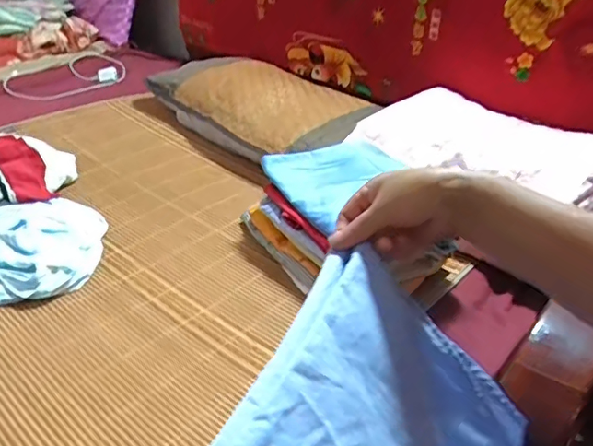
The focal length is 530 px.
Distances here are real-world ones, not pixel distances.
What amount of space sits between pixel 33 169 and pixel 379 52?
29.64 inches

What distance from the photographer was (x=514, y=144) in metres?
1.07

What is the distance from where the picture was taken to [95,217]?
87.6 cm

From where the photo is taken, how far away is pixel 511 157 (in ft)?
3.65

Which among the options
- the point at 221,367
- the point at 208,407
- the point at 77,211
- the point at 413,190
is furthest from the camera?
the point at 77,211

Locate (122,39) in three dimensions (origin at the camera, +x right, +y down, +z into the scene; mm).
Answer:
(-556, -585, 1679)

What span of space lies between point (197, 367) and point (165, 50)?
142.2cm

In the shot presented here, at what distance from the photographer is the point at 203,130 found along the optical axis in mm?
1170

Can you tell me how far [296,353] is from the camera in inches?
15.05

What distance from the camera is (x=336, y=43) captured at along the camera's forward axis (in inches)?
48.82

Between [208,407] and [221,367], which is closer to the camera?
[208,407]

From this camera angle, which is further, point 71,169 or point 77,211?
point 71,169

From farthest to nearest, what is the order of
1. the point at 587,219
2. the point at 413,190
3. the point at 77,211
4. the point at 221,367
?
the point at 77,211 > the point at 221,367 > the point at 413,190 > the point at 587,219

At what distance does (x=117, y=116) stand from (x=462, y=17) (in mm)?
786

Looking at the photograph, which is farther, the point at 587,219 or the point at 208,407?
the point at 208,407

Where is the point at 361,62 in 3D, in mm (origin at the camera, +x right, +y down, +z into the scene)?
(152, -377, 1237)

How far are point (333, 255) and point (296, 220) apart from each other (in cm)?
26.7

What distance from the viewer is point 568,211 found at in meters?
0.40

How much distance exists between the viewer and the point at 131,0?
1662 mm

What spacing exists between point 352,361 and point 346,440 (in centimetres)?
5.9

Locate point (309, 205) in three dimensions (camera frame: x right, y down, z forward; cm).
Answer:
(1.9, -2.4, 73.8)

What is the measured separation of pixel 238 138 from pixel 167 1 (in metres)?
0.88

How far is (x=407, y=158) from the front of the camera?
0.90 m
